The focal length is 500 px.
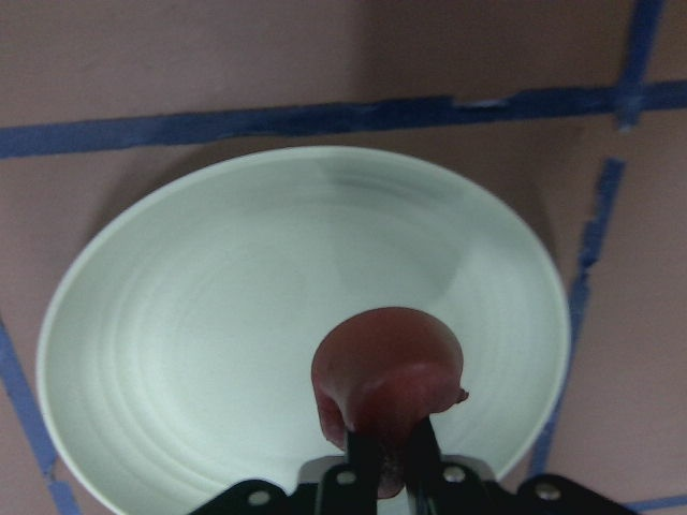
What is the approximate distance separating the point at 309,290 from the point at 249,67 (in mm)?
83

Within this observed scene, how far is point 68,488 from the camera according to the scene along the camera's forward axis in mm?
238

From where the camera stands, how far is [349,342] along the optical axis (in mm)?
149

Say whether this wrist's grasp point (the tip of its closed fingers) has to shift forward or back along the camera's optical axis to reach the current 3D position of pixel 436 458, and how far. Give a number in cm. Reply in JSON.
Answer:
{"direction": "back", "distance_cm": 3.7}

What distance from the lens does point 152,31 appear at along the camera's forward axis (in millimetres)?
150

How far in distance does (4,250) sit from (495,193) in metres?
0.181

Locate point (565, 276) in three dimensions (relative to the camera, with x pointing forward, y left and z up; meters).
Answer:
(0.210, -0.092, -0.007)

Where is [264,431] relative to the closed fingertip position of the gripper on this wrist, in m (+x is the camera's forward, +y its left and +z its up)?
(0.066, 0.050, -0.021)

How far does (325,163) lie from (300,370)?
97 millimetres

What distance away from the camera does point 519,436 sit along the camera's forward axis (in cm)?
22.0

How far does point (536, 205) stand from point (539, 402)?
0.084 metres

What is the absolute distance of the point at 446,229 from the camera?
18.4 centimetres

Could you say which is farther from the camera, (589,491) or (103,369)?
(103,369)

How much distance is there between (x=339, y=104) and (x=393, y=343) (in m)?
0.081

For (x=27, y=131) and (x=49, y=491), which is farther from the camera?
(x=49, y=491)

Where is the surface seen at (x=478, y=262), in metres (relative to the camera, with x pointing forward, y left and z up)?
(0.192, -0.051, -0.001)

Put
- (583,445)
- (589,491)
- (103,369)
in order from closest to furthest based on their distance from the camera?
(589,491)
(103,369)
(583,445)

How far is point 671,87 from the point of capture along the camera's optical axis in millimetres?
175

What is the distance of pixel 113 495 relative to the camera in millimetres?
204

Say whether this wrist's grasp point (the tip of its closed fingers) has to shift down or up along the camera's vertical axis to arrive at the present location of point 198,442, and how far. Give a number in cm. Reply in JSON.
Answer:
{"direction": "down", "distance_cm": 2.4}

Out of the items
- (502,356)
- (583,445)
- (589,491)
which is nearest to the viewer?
(589,491)

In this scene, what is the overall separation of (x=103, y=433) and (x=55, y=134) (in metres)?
0.117

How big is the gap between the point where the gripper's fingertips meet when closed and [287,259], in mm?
73

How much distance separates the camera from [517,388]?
0.216 metres

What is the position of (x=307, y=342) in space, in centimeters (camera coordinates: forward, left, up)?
(20.6, 1.6, -3.4)

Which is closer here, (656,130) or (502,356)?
(656,130)

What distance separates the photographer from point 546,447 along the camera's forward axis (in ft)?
0.855
